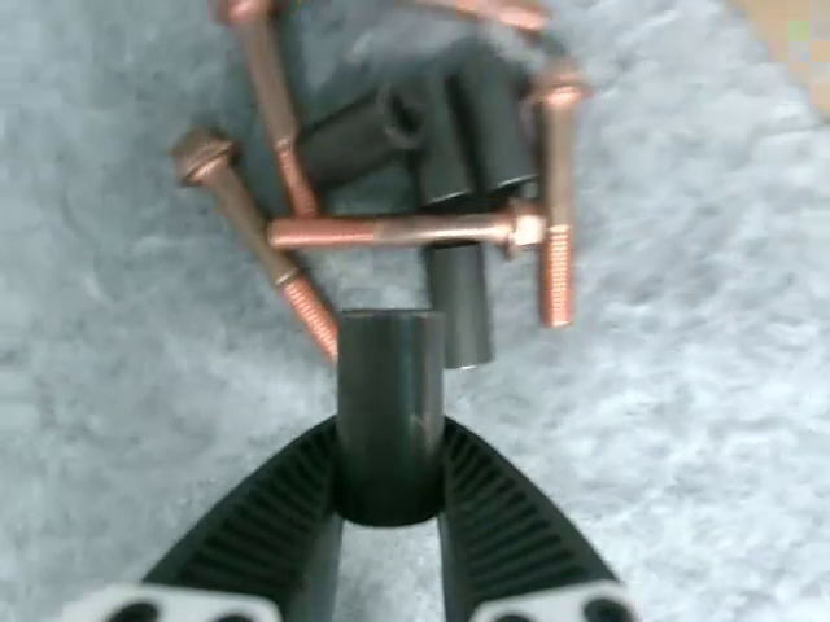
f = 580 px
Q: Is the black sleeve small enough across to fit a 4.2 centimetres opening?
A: yep
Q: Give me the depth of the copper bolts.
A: ~16.3 centimetres
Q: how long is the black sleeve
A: ~3.9 centimetres
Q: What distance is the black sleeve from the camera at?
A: ~10.5 centimetres
